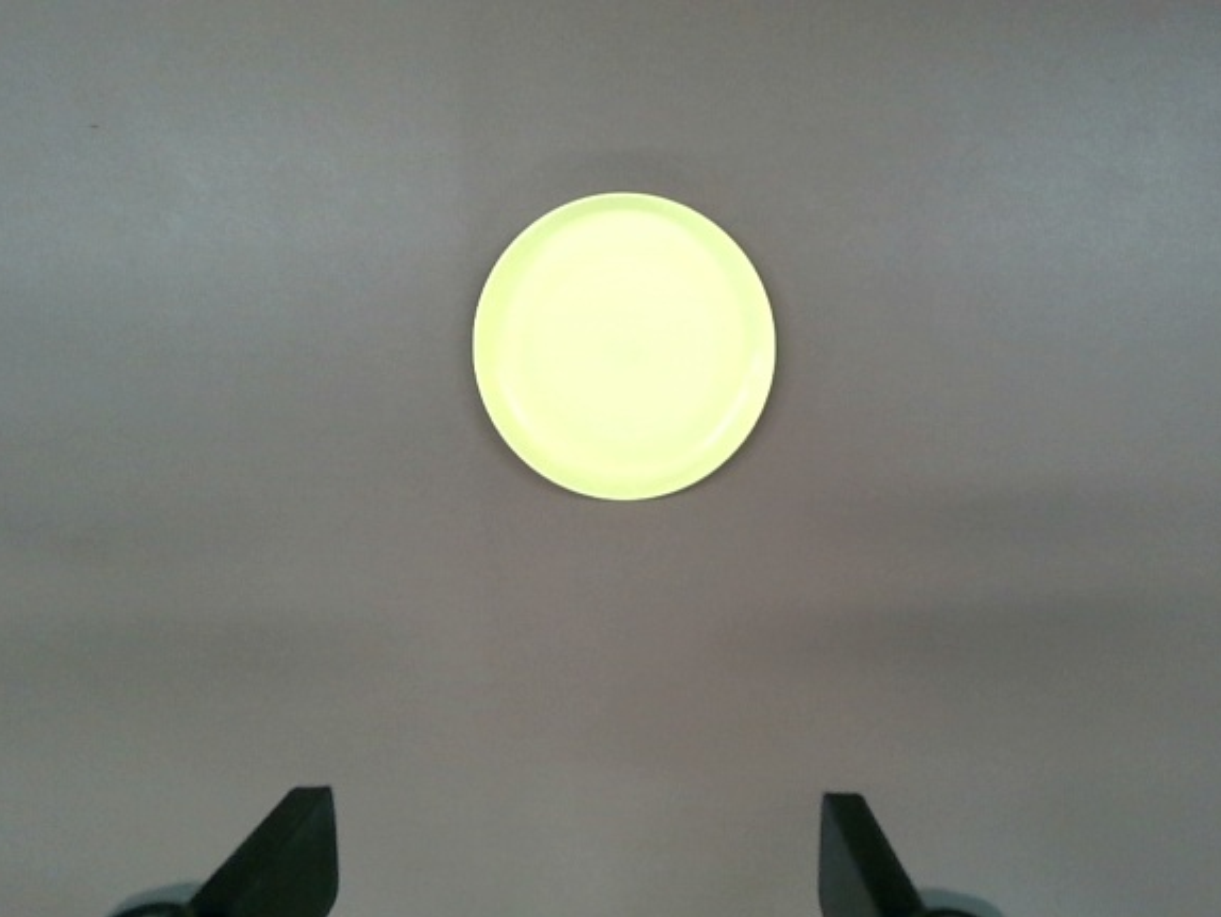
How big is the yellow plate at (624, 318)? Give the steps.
Physical size ≈ 18.6 cm
Opposite edges: (624, 194), (624, 498)
Size in pixels = 498 − 194 = 304 px
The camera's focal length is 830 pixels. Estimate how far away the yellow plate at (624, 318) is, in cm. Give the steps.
Distance from the camera = focal length × physical size / size in pixels = 830 × 18.6 / 304 = 50.8 cm
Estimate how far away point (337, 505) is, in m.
0.546
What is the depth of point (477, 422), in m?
0.533
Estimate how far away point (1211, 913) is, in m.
0.605
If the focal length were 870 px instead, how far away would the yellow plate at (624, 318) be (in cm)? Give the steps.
Distance from the camera = focal length × physical size / size in pixels = 870 × 18.6 / 304 = 53.2 cm
